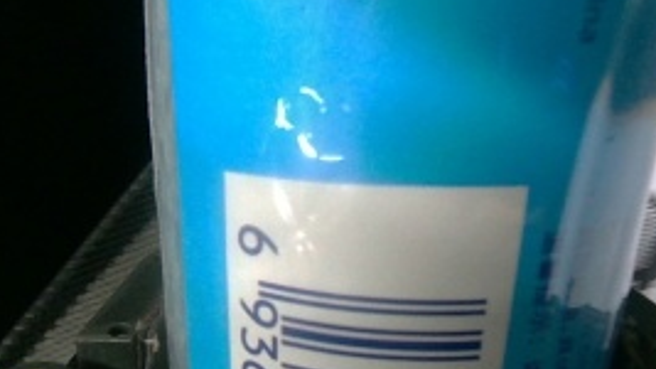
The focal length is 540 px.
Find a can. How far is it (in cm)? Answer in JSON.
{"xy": [409, 107], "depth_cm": 4.8}
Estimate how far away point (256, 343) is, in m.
0.059
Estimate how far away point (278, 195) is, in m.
0.053
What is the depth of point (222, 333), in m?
0.061
